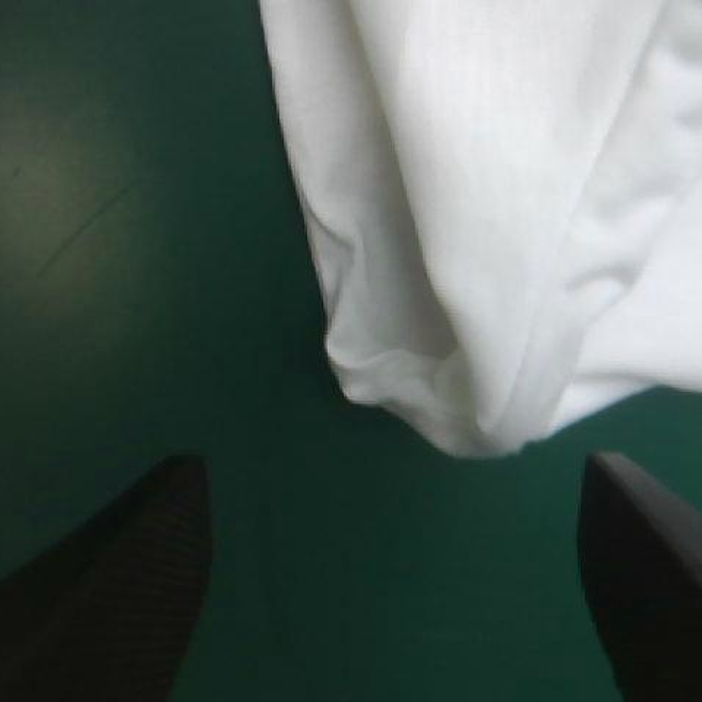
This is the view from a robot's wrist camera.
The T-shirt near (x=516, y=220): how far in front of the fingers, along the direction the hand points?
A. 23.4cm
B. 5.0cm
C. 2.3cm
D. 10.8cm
C
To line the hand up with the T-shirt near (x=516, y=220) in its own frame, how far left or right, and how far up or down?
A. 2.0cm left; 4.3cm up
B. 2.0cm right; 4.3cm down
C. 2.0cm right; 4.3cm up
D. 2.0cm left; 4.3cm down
C
